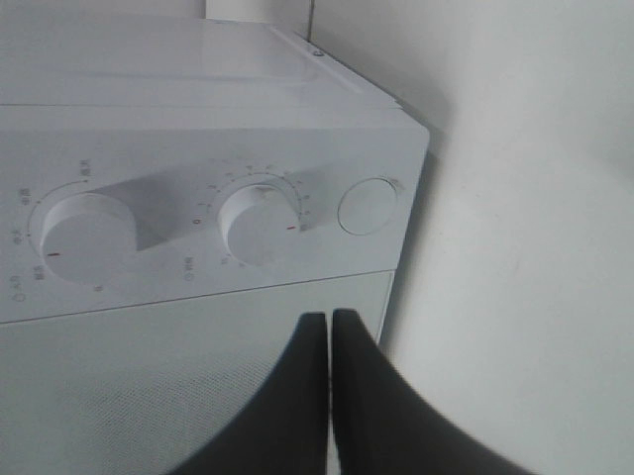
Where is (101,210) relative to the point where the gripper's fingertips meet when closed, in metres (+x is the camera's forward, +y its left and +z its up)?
(0.082, 0.088, 0.035)

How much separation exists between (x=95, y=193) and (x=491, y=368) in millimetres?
192

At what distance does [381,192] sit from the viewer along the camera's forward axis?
26.4 centimetres

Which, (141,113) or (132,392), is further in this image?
(132,392)

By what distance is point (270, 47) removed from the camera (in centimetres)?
37.9

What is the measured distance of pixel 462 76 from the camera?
0.840ft

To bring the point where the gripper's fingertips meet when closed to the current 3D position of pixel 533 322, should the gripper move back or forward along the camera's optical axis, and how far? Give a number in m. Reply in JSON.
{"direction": "forward", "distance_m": 0.087}

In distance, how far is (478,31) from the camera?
243 millimetres

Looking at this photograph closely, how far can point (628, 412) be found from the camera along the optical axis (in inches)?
6.61

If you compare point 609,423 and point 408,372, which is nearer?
point 609,423

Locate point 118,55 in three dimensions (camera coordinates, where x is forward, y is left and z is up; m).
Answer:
(0.294, 0.117, 0.097)

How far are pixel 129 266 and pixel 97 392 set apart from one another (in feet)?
0.268

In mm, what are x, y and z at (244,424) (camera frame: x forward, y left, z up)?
(71, 11, -29)

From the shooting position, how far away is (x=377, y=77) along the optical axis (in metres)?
0.339

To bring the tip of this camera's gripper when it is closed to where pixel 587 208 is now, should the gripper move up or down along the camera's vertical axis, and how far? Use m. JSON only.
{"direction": "up", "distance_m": 0.035}

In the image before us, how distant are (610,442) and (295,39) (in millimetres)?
366

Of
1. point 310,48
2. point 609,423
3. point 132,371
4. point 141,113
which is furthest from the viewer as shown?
point 310,48

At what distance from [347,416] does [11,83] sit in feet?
0.756

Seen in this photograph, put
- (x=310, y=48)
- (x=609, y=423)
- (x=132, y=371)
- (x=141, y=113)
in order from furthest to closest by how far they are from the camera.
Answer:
(x=310, y=48) → (x=132, y=371) → (x=141, y=113) → (x=609, y=423)

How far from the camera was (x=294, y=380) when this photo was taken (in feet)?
0.279

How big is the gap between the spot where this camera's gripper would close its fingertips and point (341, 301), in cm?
17.4

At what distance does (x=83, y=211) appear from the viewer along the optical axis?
0.656ft

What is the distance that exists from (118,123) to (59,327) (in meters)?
0.106

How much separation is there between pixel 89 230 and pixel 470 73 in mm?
192

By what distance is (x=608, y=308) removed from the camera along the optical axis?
0.573ft

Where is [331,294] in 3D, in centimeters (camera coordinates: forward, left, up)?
(28.8, -0.8, -4.4)

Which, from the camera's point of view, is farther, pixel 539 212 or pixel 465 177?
pixel 465 177
